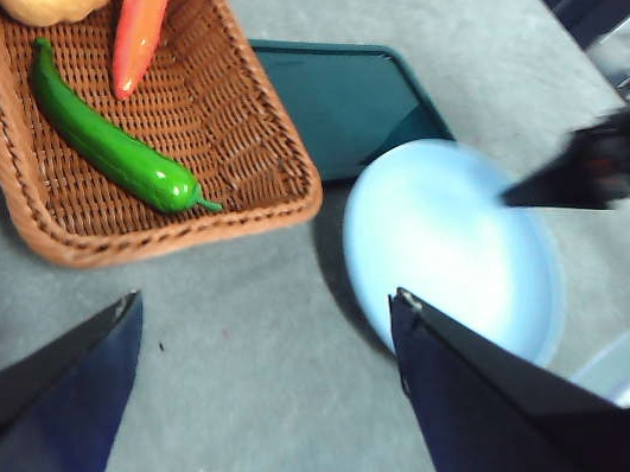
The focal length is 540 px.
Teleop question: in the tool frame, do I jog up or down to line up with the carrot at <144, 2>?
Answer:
Up
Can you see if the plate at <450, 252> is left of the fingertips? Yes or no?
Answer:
No
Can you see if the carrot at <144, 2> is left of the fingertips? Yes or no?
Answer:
Yes
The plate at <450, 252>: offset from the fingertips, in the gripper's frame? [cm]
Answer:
Right by 16.4 cm, down by 14.5 cm and forward by 32.6 cm
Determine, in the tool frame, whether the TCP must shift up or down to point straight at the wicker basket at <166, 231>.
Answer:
Down
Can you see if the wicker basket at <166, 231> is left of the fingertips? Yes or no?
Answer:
Yes
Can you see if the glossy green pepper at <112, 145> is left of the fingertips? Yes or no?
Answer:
Yes
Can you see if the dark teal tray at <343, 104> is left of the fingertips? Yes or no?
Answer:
No
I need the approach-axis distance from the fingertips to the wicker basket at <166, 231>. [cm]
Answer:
14.9 cm
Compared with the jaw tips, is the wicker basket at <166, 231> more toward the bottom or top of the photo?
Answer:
Top
